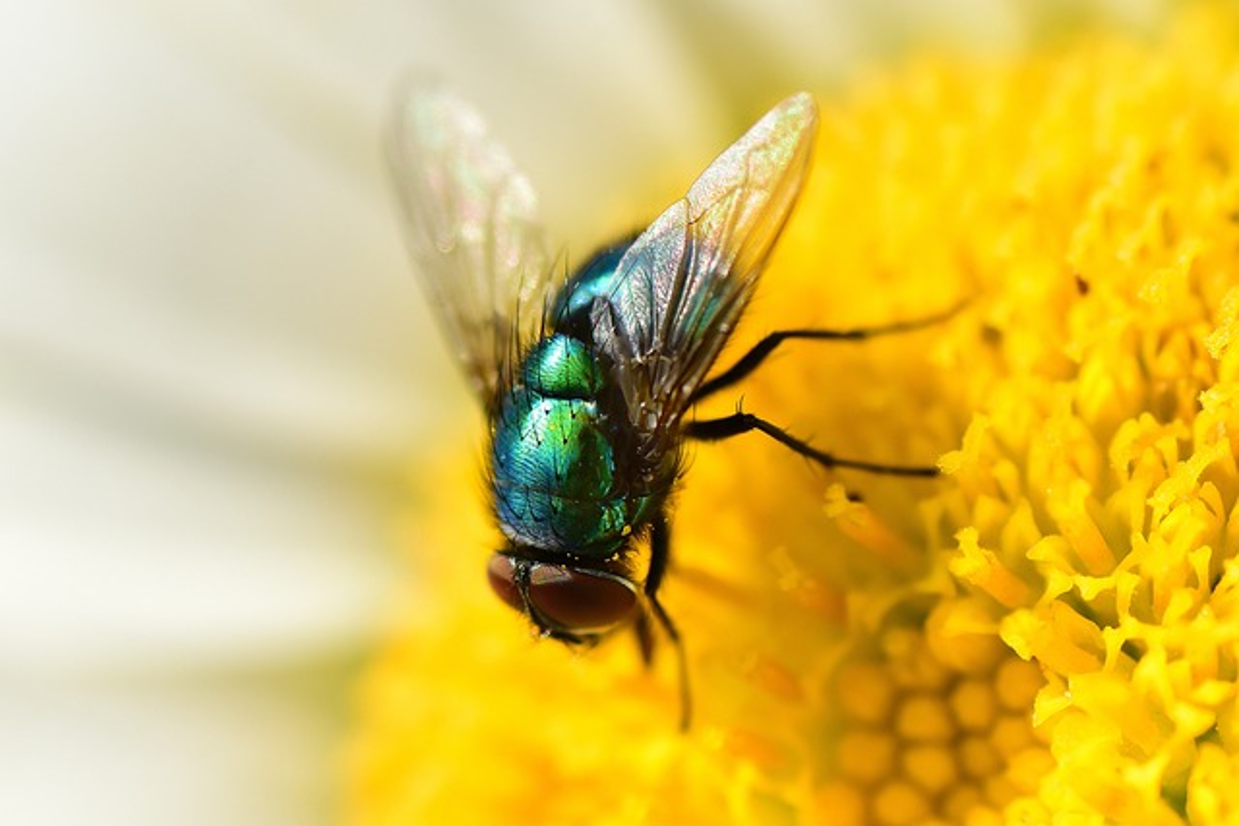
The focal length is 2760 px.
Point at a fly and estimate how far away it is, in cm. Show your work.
Pixel: (599, 353)
Endpoints: (465, 103), (686, 724)
Apparent size = √((686 − 465)² + (724 − 103)²) = 659 px
True size ≈ 1.2 cm
Distance = focal length × true size ÷ apparent size = 2760 × 1.2 ÷ 659 = 5.0 cm
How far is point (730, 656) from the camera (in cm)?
5.4
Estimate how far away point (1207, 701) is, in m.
0.047
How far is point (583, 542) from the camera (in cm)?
5.0
